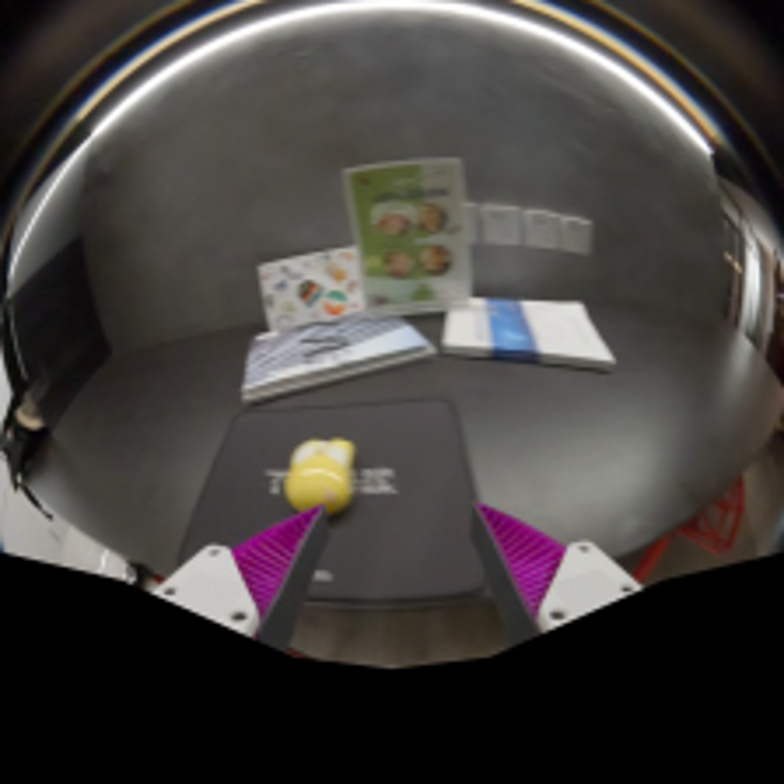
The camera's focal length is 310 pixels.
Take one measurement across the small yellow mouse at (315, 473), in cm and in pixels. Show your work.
Physical span: about 5.8 cm
Opposite edges: (289, 471), (352, 477)
Span in pixels = sqrt((352 - 289)^2 + (477 - 471)^2) = 63 px
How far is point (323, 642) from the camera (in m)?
0.868
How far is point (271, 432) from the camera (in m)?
0.363
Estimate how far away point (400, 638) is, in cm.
88.4
